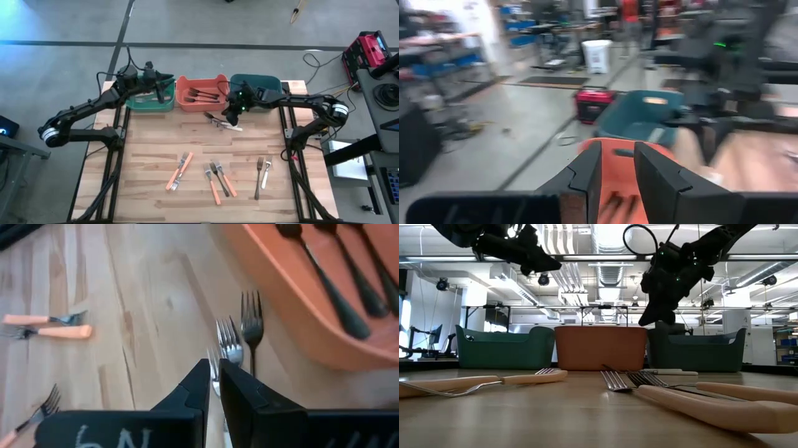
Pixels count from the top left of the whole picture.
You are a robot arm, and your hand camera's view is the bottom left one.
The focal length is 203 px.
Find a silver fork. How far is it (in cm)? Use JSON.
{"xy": [229, 339], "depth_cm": 23.3}
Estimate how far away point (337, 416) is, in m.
0.035
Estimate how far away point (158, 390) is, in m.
0.239
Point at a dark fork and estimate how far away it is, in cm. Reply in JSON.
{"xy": [250, 323], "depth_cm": 23.0}
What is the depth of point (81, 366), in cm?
28.9
